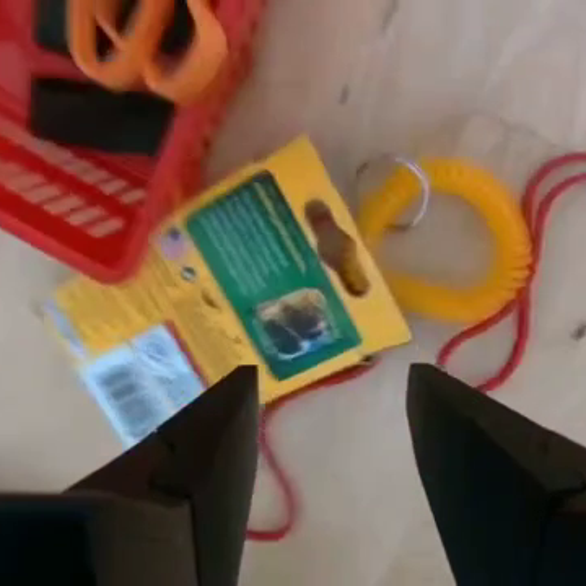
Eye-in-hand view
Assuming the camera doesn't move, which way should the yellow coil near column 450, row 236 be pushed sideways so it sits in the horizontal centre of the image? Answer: left
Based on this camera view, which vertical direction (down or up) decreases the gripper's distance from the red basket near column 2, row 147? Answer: up
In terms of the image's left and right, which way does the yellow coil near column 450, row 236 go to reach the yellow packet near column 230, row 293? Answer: left
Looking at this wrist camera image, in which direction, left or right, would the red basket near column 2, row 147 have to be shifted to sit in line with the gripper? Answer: right
